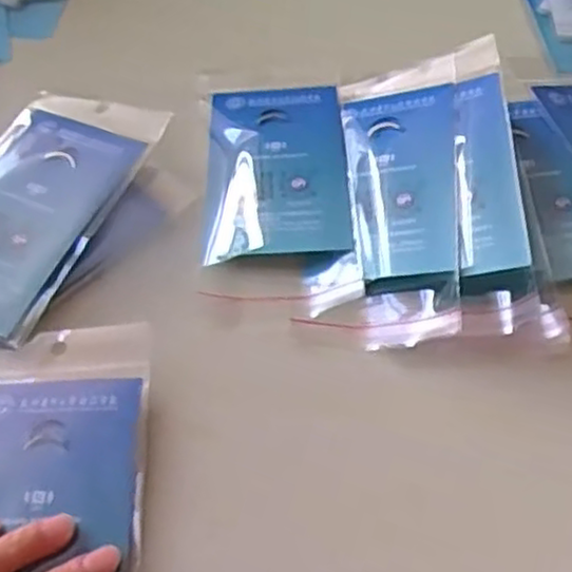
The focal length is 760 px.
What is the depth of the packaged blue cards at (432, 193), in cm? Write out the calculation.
Edge pixels: (487, 35), (485, 337)
Physical span ≈ 16.9 cm
Apparent span = √((487 - 485)² + (337 - 35)²) = 302 px
Distance from the camera = focal length × physical span / apparent span = 760 × 16.9 / 302 = 42.5 cm
